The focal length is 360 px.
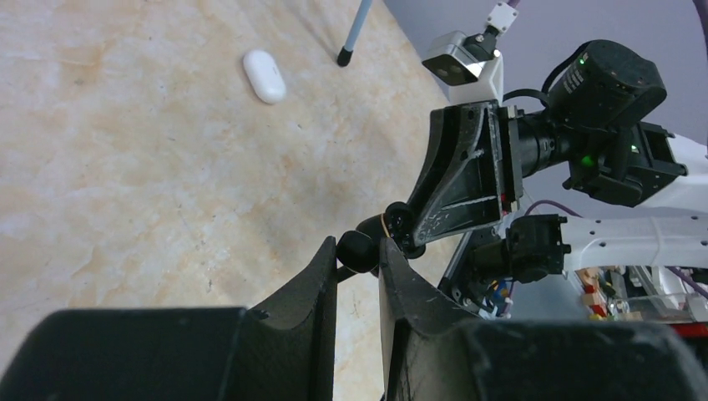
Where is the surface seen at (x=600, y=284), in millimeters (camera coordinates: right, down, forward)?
(634, 221, 940)

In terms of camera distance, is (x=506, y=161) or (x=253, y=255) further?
(x=253, y=255)

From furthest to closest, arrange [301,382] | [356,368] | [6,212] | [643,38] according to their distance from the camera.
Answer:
[643,38] > [356,368] > [6,212] > [301,382]

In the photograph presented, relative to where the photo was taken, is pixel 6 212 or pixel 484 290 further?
pixel 484 290

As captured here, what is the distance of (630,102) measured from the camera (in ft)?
0.928

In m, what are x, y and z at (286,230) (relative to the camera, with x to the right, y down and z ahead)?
(-0.081, 0.033, 0.401)

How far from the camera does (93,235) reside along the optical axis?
0.285 meters

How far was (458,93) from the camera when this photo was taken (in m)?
0.327

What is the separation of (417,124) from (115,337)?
635 millimetres

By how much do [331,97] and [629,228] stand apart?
434 mm

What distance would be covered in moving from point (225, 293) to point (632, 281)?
122.8cm

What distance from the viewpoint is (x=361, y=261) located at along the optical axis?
140mm

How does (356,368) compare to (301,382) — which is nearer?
(301,382)

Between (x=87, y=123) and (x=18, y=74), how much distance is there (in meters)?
0.055

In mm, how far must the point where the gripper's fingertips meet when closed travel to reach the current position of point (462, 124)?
188

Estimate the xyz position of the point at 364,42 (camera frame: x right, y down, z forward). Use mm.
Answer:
(8, -268, 608)

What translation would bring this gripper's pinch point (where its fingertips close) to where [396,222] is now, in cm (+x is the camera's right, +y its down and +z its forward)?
(2.9, -0.2, 13.5)

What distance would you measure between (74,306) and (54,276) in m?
0.026

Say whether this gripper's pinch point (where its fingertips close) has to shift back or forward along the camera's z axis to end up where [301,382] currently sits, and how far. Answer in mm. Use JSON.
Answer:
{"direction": "back", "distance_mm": 76}

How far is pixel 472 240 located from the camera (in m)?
0.623

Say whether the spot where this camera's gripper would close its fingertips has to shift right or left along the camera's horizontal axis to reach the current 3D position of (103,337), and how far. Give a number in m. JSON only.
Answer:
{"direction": "left", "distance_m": 0.023}

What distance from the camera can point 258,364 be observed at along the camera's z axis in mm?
47

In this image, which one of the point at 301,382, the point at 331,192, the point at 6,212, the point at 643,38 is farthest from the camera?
the point at 643,38

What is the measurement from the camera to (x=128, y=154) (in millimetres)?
319

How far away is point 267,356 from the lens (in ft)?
0.159

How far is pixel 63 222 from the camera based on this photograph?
0.275 m

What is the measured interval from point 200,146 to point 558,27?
0.620 metres
